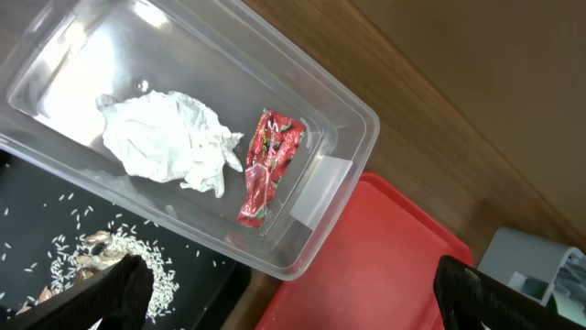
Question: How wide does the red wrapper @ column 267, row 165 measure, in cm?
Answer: 4.5

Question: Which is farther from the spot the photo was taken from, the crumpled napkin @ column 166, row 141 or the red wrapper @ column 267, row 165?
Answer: red wrapper

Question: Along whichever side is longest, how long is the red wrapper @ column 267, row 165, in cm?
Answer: 13.5

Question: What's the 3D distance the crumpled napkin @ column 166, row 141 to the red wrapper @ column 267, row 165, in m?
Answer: 0.112

